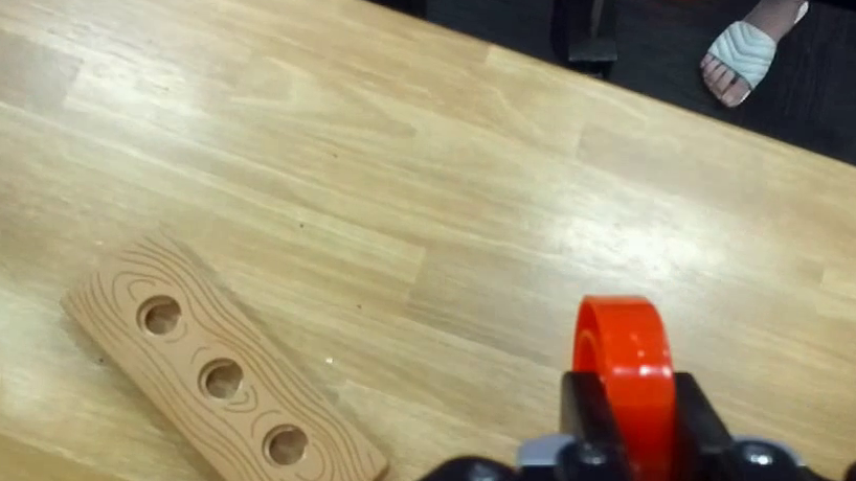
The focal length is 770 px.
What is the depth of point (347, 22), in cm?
29.3
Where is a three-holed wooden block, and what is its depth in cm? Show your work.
Pixel: (253, 411)
Endpoints: (177, 429), (270, 341)
Span in pixels = √((270 − 177)² + (429 − 341)²) = 128 px
Actual span ≈ 3.8 cm
Distance from the camera = focal length × actual span ÷ span in pixels = 770 × 3.8 ÷ 128 = 22.9 cm
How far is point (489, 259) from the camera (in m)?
0.267
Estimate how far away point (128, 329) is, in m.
0.239
